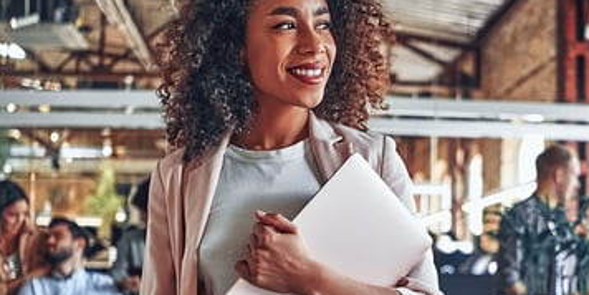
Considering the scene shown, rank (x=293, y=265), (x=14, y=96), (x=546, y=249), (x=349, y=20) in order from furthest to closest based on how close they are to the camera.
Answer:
(x=14, y=96), (x=546, y=249), (x=349, y=20), (x=293, y=265)

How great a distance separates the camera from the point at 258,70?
3.91ft

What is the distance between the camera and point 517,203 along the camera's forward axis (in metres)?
4.29

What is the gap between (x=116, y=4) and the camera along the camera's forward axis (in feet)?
39.8

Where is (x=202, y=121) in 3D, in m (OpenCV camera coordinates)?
(-0.10, -0.03, 1.21)

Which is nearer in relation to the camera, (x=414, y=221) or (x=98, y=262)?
(x=414, y=221)

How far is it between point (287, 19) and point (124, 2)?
1173cm

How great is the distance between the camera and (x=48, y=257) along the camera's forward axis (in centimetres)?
479

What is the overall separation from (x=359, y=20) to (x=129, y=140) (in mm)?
20788

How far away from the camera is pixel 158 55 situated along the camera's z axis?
1353 millimetres

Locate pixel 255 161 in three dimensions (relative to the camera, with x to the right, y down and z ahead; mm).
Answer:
(-42, 15, 1185)

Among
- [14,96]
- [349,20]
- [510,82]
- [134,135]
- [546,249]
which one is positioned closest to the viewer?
[349,20]

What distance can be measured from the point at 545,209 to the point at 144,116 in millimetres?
4821

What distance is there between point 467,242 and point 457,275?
24.3 ft

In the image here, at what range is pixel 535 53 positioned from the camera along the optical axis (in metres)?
12.3

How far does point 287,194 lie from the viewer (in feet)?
3.81

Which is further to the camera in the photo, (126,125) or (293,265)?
(126,125)

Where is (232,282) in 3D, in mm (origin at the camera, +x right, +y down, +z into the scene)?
(-65, 140, 1128)

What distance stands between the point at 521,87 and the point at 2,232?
9224 millimetres

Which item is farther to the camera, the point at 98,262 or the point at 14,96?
the point at 98,262

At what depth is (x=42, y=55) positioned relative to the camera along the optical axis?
46.1ft

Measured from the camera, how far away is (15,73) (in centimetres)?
1166

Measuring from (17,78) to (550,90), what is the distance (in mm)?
5642
